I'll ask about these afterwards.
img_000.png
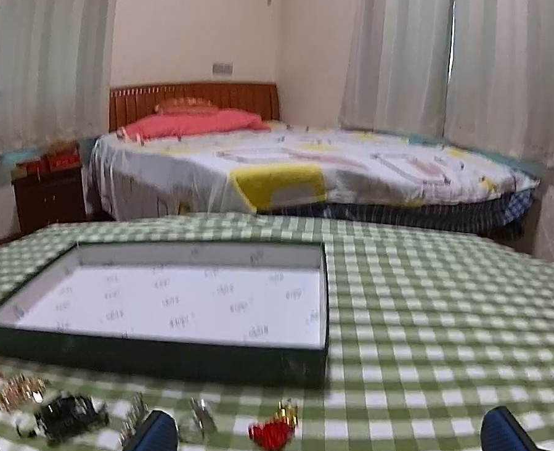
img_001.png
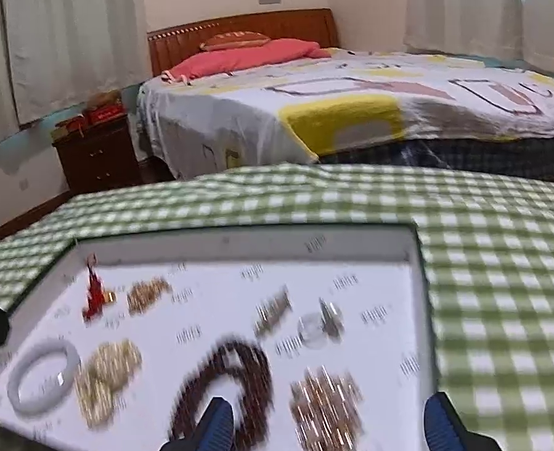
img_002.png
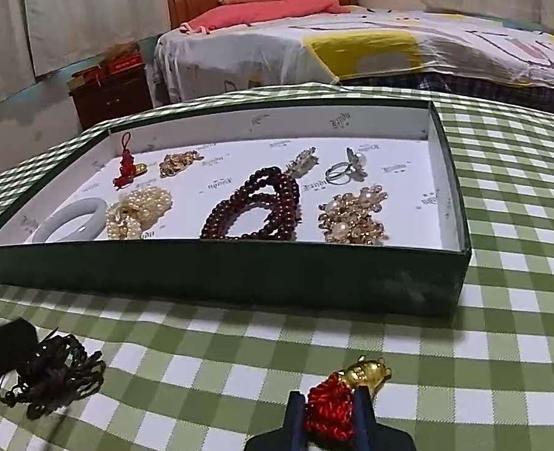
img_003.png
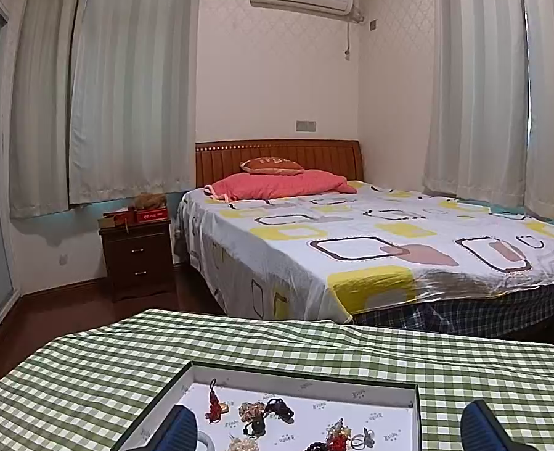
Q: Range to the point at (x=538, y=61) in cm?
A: In this image, the depth of the point at (x=538, y=61) is roughly 144.5 cm.
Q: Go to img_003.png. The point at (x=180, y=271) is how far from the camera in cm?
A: The camera is separated from the point at (x=180, y=271) by 262.5 cm.
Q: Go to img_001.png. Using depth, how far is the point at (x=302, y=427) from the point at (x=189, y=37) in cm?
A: The distance separating the point at (x=302, y=427) and the point at (x=189, y=37) is roughly 260.6 cm.
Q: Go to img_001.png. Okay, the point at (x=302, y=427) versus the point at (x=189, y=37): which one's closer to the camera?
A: Of the point at (x=302, y=427) and the point at (x=189, y=37), nearest the camera position is the point at (x=302, y=427).
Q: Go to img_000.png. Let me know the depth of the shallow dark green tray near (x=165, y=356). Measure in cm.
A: Looking through the camera, the shallow dark green tray near (x=165, y=356) is about 24.7 cm away.
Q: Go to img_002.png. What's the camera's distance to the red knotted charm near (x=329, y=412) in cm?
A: The z-distance from the camera to the red knotted charm near (x=329, y=412) is 10.4 cm.
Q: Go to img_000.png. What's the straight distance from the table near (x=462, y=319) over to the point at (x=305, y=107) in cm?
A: The distance of the table near (x=462, y=319) from the point at (x=305, y=107) is about 272.1 cm.
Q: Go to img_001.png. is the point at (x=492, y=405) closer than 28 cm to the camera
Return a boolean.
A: true
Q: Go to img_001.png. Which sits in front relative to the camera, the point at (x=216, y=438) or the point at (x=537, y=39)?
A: Measured from the camera, the closer of the point at (x=216, y=438) and the point at (x=537, y=39) is the point at (x=216, y=438).
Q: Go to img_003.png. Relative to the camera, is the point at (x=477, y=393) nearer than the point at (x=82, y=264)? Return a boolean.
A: true
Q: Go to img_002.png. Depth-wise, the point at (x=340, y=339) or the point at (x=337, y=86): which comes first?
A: Between the point at (x=340, y=339) and the point at (x=337, y=86), the lens is nearest to the point at (x=340, y=339).
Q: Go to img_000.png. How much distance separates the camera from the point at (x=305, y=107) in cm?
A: Along the camera's viewing axis, the point at (x=305, y=107) is 285.3 cm out.
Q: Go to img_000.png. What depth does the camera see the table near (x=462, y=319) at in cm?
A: From where the picture was taken, the table near (x=462, y=319) is about 33.1 cm away.
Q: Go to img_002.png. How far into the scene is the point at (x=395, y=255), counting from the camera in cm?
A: From the lens, the point at (x=395, y=255) is about 13.0 cm away.
